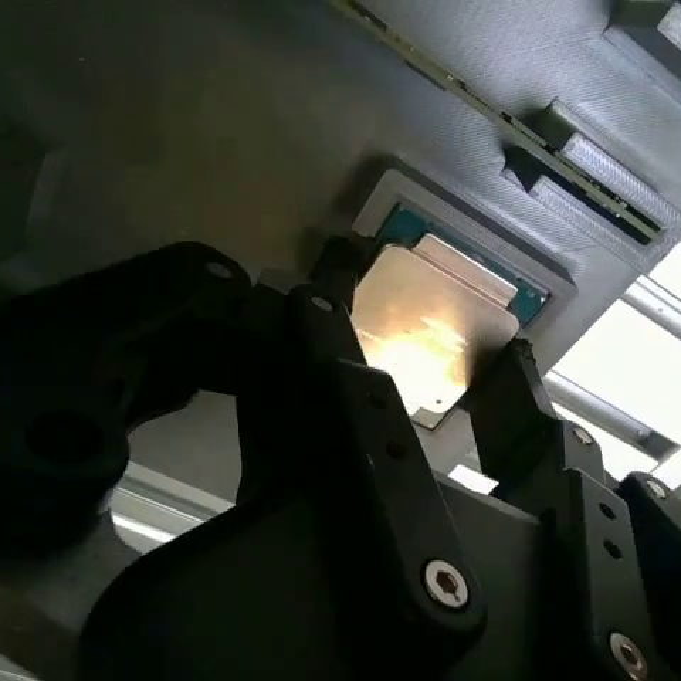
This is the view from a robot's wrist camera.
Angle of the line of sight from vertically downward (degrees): 33 degrees
